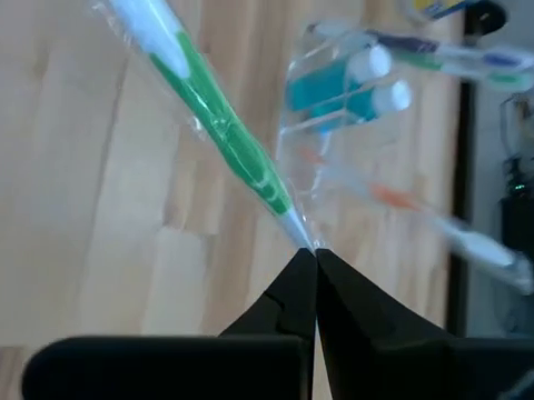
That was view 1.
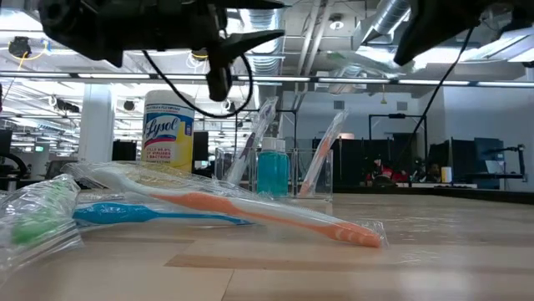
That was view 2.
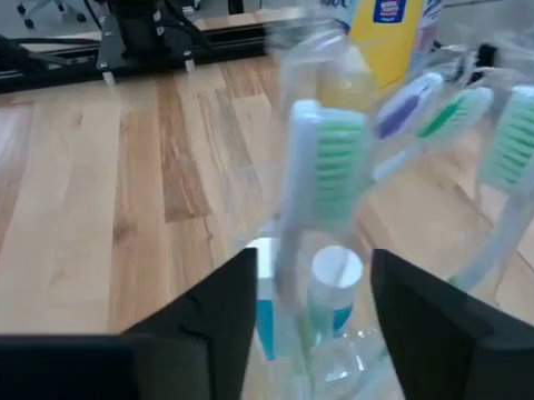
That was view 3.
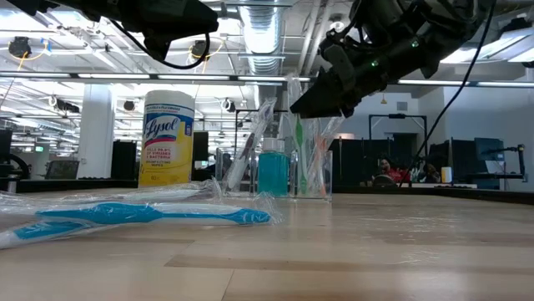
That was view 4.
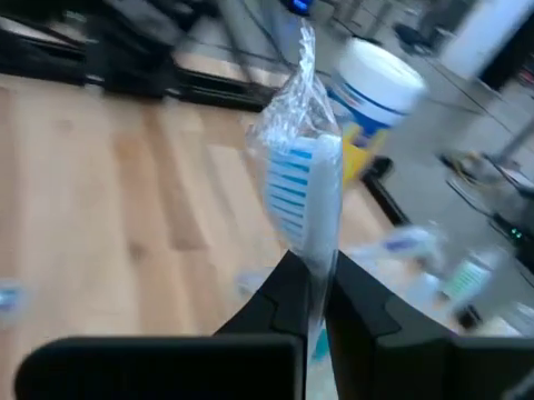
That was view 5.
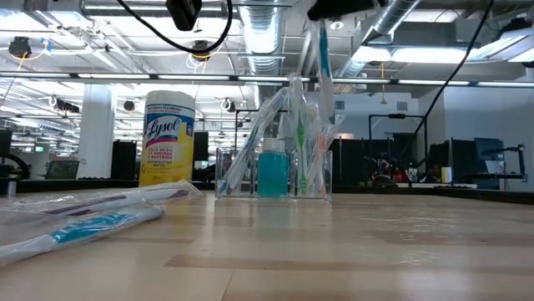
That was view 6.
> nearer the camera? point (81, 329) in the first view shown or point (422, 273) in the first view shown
point (81, 329) in the first view shown
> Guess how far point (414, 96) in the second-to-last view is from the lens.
0.420 m
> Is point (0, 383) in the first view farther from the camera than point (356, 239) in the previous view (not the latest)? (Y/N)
N
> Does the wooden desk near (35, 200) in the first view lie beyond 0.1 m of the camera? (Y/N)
Y
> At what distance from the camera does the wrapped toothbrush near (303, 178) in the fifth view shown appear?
0.091 m
